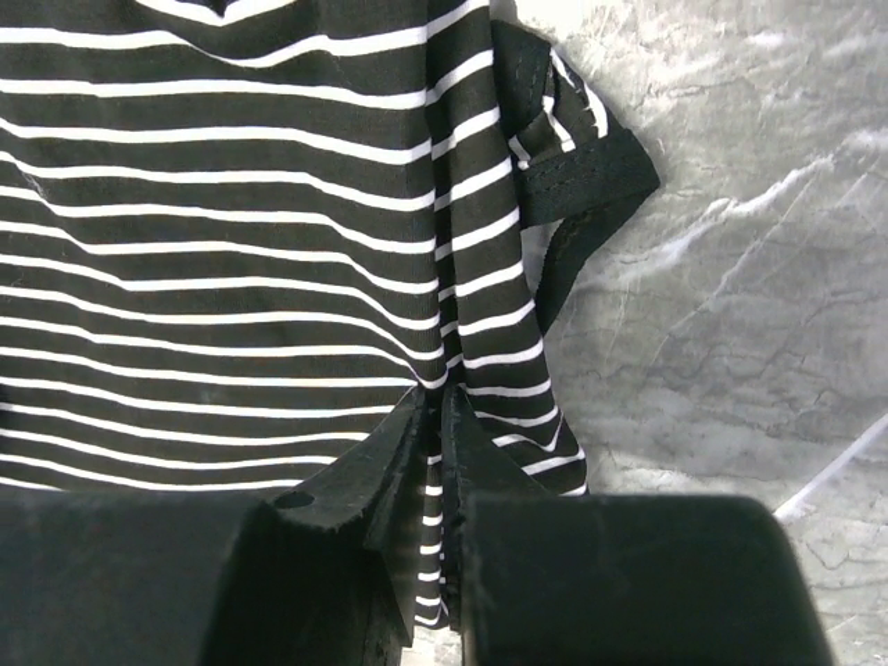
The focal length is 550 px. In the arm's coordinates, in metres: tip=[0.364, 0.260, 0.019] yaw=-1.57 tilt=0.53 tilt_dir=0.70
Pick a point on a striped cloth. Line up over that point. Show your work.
Striped cloth: at (260, 214)
Where the gripper would land: (435, 397)
Error right in the image ≈ -0.041 m
Error up in the image ≈ 0.050 m
Image right, in the arm's axes = (cos(yaw), sin(yaw)) = (cos(-1.57), sin(-1.57)) = (0.001, -1.000)
Image up, in the arm's axes = (-sin(yaw), cos(yaw)) = (1.000, 0.001)
Move = error right × image right + error up × image up = -0.041 × (0.001, -1.000) + 0.050 × (1.000, 0.001) = (0.050, 0.041) m
Target = tip + move = (0.364, 0.260) + (0.050, 0.041) = (0.414, 0.301) m
Length of the move = √(0.050² + 0.041²) = 0.065 m
Already lined up (within 0.02 m)? 0.065 ≥ 0.02, so no
